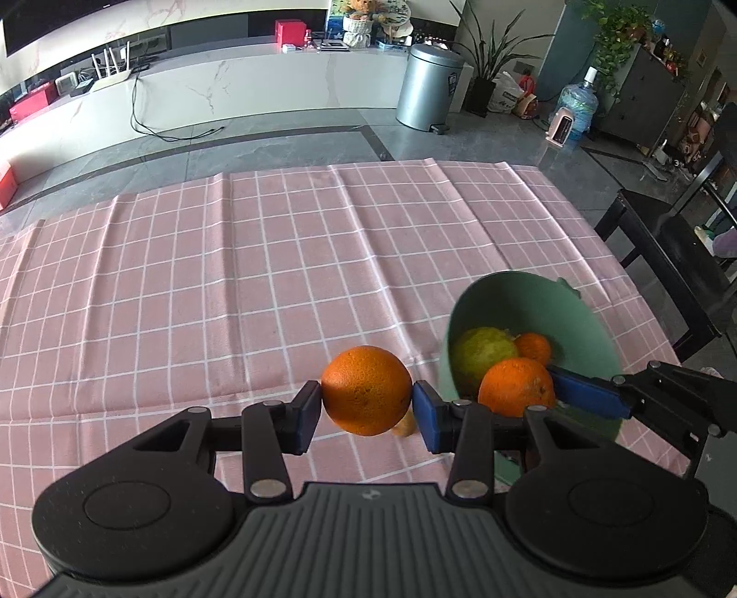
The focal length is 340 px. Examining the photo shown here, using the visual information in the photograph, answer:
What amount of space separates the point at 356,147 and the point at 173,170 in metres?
0.73

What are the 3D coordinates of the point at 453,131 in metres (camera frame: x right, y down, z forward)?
(0.422, -0.887, 1.539)

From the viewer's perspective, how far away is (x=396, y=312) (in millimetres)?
360

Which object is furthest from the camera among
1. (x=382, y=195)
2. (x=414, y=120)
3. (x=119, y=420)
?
(x=414, y=120)

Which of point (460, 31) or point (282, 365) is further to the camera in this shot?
point (460, 31)

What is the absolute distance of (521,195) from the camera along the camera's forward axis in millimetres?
548

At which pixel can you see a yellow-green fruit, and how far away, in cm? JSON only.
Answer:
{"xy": [479, 354], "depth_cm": 28.6}

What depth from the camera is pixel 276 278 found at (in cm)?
36.7

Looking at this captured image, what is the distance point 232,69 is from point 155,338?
1.39 m

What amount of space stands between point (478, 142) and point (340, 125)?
0.69m

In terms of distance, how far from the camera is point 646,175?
2.07m

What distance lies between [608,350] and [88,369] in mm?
538

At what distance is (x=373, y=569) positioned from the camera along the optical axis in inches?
1.59

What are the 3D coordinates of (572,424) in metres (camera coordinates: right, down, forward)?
(0.057, 0.033, 0.080)

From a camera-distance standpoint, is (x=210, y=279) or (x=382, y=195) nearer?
(x=210, y=279)

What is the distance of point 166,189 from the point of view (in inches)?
16.81

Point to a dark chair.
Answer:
(668, 267)

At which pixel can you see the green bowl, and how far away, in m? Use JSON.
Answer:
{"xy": [594, 322], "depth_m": 0.302}

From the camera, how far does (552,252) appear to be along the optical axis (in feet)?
1.56

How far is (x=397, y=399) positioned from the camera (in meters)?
0.14
